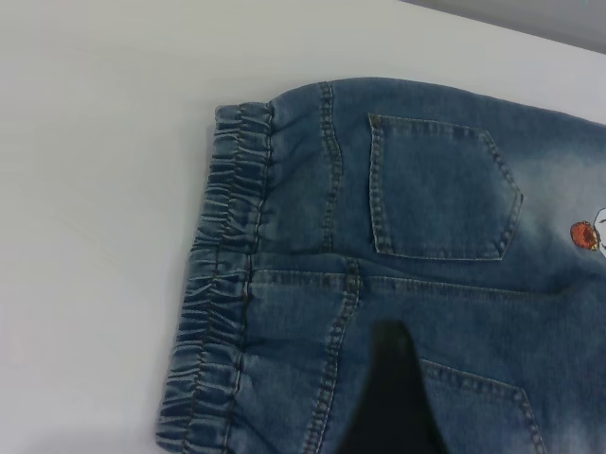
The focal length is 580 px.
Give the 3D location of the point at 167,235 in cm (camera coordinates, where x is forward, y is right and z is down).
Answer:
(39.8, -9.7, 0.1)

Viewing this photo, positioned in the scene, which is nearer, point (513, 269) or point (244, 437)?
point (244, 437)

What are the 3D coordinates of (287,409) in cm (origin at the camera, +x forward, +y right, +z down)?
(36.6, -1.3, 11.0)

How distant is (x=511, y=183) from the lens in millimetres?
486

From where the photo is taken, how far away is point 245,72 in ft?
1.522

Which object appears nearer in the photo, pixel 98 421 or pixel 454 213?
pixel 98 421

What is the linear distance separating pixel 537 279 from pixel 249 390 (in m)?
0.241

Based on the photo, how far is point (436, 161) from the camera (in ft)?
1.552

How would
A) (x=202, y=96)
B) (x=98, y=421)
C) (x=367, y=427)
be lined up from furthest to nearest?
(x=202, y=96) → (x=98, y=421) → (x=367, y=427)

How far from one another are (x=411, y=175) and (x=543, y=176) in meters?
0.124

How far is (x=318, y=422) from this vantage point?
0.370m

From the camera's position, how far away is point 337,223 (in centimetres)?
41.9

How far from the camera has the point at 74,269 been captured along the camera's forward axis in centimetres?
37.4

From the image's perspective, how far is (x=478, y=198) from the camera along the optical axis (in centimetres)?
47.2

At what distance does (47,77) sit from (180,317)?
200mm

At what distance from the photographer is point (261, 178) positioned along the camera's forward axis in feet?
1.362

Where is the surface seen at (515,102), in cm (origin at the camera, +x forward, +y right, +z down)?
(53.4, 18.9, -12.1)

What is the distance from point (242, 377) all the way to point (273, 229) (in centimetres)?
10.2

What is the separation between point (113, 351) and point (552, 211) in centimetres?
35.9

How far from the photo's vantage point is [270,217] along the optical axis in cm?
40.4

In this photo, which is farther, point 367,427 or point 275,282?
point 275,282

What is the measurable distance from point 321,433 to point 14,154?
0.273 metres

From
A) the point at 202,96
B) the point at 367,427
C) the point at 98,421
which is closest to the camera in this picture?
the point at 367,427
